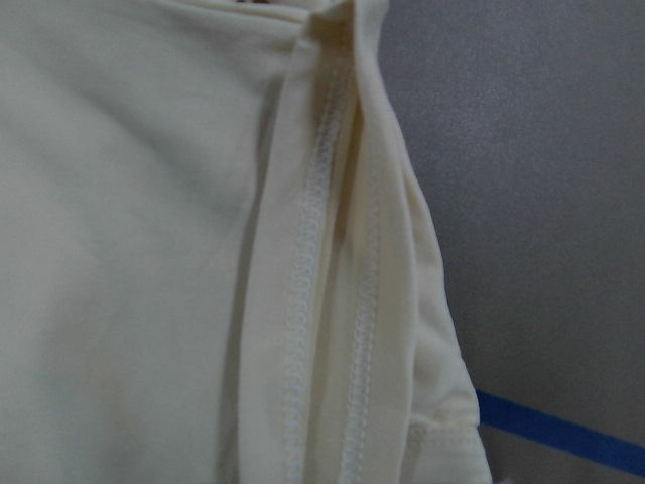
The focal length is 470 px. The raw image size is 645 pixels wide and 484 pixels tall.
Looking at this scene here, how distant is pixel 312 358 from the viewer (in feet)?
0.466

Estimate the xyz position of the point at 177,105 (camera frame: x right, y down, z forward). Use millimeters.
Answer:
(-44, -41, 142)

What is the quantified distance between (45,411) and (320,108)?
122 mm

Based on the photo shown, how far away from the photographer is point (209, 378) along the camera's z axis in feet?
0.460

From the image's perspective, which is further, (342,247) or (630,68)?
(630,68)

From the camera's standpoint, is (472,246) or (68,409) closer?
(68,409)

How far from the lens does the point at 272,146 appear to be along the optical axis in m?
0.144

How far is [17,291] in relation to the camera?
5.32 inches

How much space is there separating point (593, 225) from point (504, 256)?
0.035m

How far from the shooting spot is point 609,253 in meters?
0.163

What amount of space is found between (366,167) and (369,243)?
0.078 feet

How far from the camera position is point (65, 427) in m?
0.135

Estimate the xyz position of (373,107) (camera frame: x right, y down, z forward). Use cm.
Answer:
(1.5, -4.1, 14.3)

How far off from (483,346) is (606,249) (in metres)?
0.056

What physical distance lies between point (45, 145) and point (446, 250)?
0.129m

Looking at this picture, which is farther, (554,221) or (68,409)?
(554,221)

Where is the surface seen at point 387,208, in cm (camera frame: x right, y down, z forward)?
(2.0, -1.0, 14.6)

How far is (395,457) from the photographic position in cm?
14.1

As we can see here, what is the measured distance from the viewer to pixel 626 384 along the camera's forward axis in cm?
16.0

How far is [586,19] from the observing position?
0.550ft

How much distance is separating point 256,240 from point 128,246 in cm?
3.8
